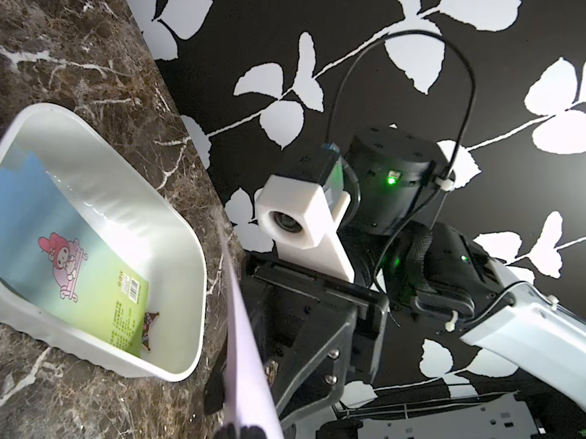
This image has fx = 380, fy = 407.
does the surface at (340,264) sit further than 20 cm away from the lens
Write 1 for yes and 0 for no. Answer: 1
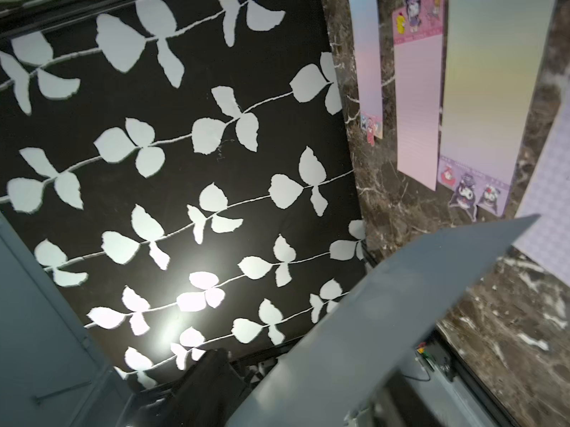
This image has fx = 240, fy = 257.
does the surface at (561,182) sit further than 40 cm away from the lens
Write 1 for yes and 0 for no. Answer: 0
